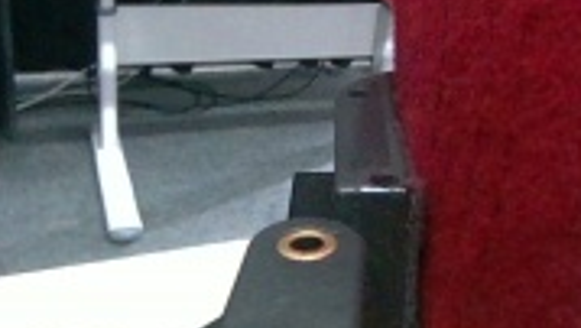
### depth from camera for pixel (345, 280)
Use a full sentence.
The scene depth at pixel (345, 280) is 7.0 centimetres.

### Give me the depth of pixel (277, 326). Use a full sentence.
From the viewpoint of this photo, pixel (277, 326) is 6.4 centimetres away.

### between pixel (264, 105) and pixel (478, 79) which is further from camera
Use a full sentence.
Comparing how far pixel (264, 105) and pixel (478, 79) are from the camera, the farther is pixel (264, 105).

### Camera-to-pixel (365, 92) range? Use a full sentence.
Pixel (365, 92) lies at roughly 11.2 centimetres from the camera.

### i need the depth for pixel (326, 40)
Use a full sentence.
The scene depth at pixel (326, 40) is 181.0 centimetres.

